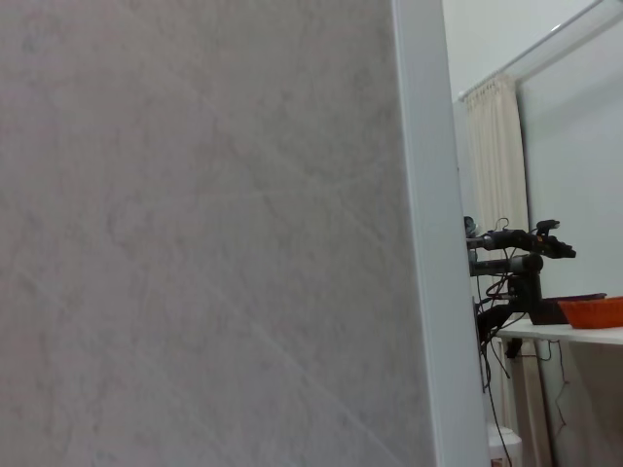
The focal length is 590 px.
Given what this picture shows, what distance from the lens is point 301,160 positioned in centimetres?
67.2

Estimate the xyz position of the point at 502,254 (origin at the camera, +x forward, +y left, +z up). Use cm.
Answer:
(218.8, -68.4, -7.3)

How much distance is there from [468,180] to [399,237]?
3381 mm

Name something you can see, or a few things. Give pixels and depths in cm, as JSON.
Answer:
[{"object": "grey wall", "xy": [195, 234], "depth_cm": 63.7}]

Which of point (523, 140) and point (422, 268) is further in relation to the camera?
point (523, 140)

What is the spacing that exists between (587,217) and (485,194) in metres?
0.812

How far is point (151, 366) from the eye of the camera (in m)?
0.614

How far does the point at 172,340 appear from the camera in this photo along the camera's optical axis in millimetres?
622

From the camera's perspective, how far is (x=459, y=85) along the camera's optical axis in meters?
4.120

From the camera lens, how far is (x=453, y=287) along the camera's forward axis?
0.689 m

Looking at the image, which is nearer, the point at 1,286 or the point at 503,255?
the point at 1,286

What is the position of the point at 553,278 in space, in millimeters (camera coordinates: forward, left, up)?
(3247, -1288, -241)

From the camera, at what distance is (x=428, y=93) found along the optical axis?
0.714m

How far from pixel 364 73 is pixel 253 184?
0.190m

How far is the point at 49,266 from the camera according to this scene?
0.601 m

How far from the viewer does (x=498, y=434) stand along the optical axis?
6.869 feet

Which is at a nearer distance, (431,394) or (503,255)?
(431,394)

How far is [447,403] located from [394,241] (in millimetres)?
191
